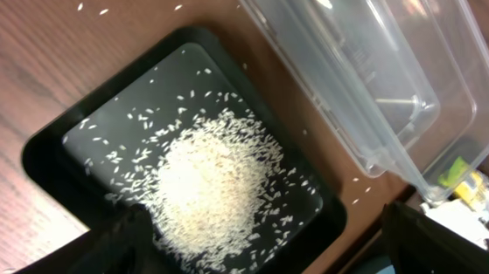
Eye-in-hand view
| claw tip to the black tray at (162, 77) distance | 22 centimeters. |
